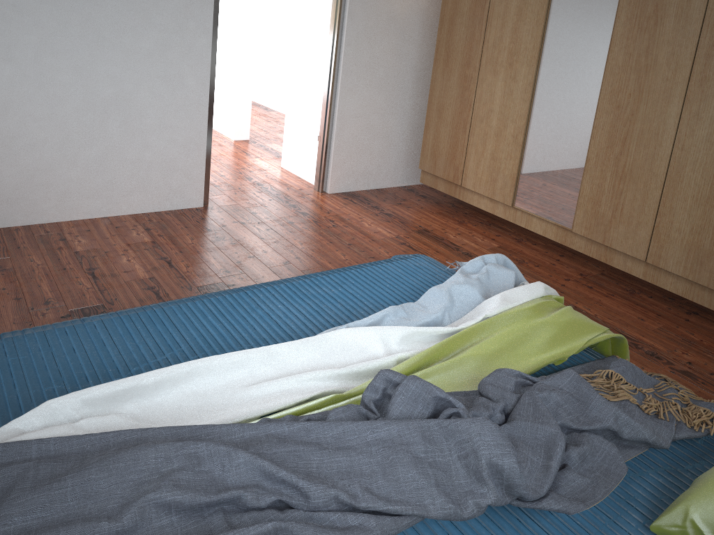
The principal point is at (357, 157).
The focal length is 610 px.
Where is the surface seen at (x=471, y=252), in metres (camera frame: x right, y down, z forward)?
(0.67, 0.56, 3.57)

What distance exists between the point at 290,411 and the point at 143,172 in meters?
2.42

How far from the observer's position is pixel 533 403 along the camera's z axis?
145 centimetres

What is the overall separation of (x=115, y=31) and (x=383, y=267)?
1956 millimetres

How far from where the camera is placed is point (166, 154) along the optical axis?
3595 mm

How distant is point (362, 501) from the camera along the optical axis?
1108mm

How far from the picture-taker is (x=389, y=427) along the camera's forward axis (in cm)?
127

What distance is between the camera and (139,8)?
130 inches

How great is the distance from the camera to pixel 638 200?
122 inches

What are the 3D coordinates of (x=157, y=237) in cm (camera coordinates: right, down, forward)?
(-107, 43, 328)

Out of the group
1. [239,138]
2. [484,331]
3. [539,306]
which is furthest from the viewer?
[239,138]

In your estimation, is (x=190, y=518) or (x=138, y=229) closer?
(x=190, y=518)

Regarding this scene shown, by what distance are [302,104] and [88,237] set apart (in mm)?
1927

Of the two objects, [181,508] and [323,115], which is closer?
[181,508]

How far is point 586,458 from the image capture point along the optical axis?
137 centimetres

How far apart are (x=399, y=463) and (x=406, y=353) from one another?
56 centimetres

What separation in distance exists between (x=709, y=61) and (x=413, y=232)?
185 centimetres

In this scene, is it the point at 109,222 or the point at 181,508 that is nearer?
the point at 181,508

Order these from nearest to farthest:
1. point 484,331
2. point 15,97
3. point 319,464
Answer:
point 319,464 < point 484,331 < point 15,97

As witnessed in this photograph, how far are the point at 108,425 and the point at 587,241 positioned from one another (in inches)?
109

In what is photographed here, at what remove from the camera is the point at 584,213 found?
3359 mm

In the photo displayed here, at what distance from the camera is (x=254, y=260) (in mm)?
3133

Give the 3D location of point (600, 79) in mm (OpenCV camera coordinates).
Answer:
(1304, -418, 3255)
